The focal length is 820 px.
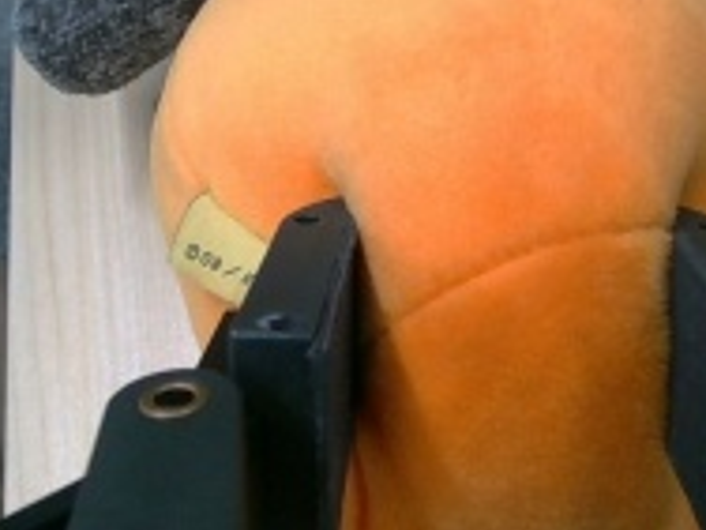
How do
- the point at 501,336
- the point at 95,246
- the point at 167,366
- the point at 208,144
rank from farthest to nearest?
the point at 95,246 → the point at 167,366 → the point at 208,144 → the point at 501,336

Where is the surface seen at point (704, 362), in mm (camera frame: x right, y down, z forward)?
(34, 9, 77)

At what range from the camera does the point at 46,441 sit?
8.11 inches

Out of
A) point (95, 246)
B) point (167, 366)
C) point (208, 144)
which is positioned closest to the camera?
point (208, 144)

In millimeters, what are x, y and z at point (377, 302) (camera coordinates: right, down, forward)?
(3, 4, 87)

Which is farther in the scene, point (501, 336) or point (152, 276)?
point (152, 276)

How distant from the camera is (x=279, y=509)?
0.246 feet

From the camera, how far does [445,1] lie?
10.9 centimetres

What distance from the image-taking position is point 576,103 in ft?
0.277

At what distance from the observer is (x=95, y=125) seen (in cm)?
26.3

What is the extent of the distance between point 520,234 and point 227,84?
0.046 metres

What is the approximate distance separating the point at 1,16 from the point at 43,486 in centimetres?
139.4

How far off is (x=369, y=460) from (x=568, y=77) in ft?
0.153

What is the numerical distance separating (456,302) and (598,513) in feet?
0.090

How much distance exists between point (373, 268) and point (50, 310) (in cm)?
16.3

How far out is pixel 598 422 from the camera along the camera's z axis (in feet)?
0.281

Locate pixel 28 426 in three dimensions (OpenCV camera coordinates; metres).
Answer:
(-0.079, 0.039, 0.209)

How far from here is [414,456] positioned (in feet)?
0.285

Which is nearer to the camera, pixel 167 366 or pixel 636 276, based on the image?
pixel 636 276

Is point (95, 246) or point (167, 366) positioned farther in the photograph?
point (95, 246)

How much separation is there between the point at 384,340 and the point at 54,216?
18.4cm

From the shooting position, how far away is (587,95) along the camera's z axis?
8.5cm

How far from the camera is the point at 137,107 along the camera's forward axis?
264 mm
